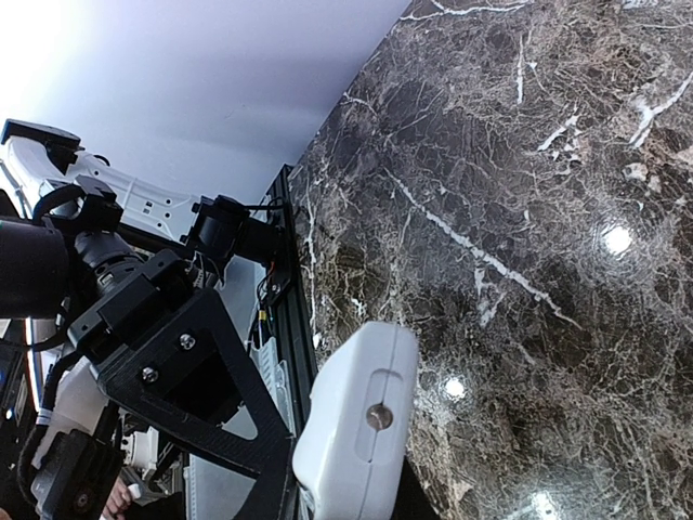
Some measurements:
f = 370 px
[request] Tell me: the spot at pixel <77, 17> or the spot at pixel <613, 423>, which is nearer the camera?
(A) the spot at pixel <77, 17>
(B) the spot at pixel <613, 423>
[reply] B
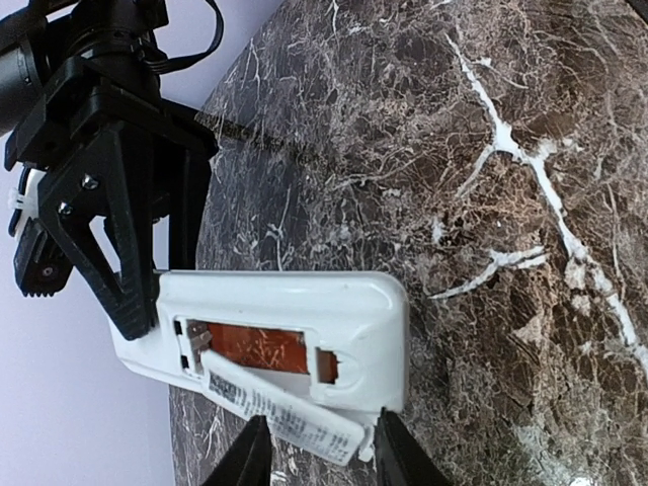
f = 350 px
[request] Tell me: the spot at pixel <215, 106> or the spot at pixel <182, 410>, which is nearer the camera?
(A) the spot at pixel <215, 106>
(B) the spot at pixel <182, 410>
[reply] B
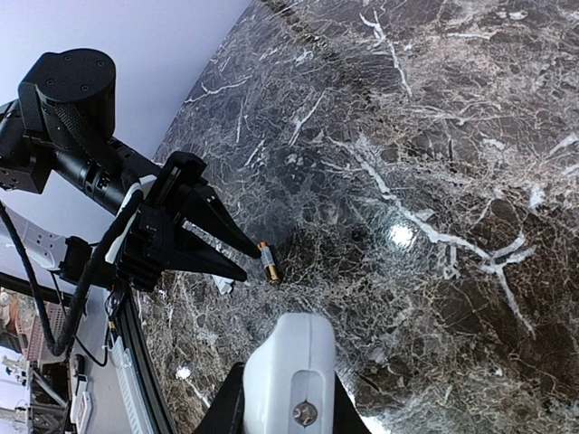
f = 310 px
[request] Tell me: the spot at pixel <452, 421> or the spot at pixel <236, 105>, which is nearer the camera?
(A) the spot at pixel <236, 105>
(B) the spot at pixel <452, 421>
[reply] B
